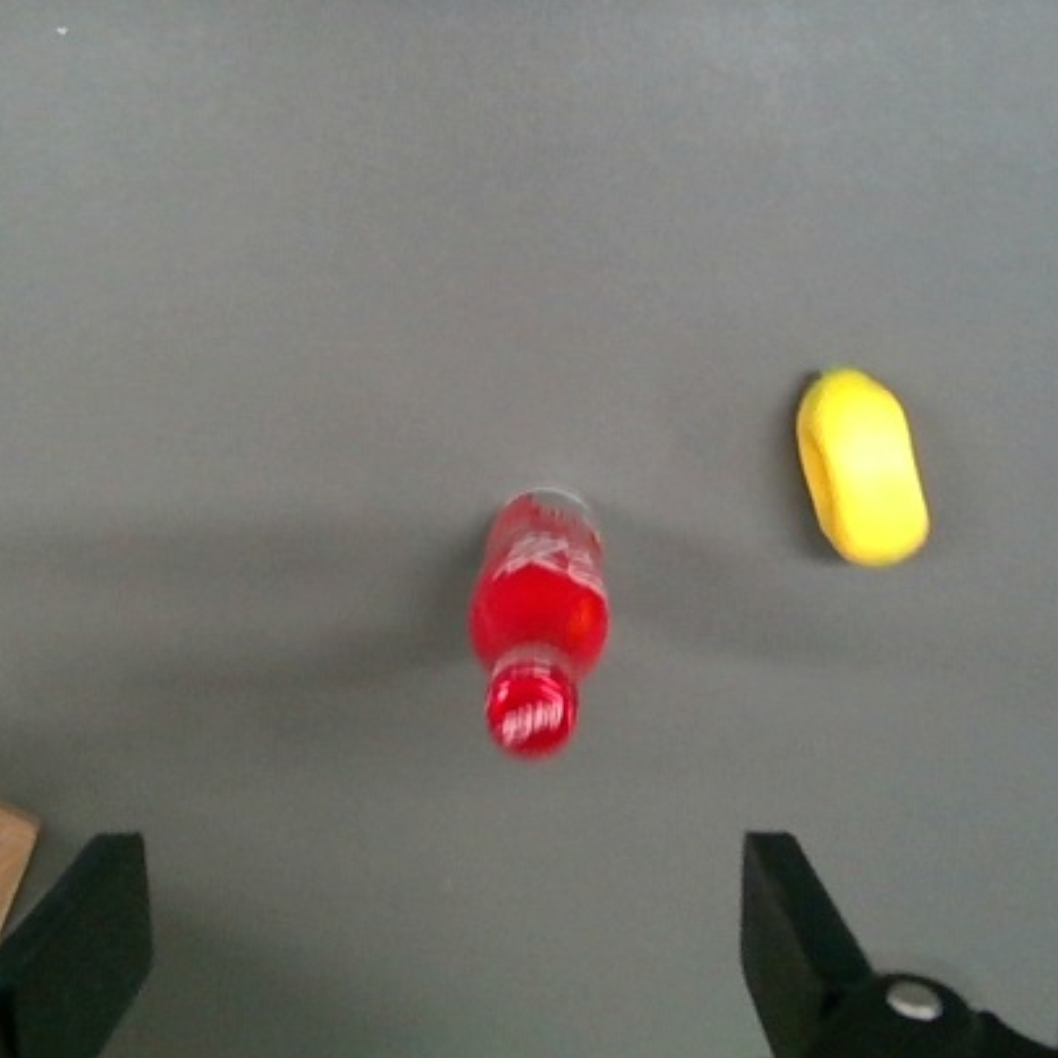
1. Where in the image can you see a standing coke bottle? Answer in JSON.
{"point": [540, 619]}
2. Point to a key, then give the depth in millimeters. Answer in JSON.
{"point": null, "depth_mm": null}
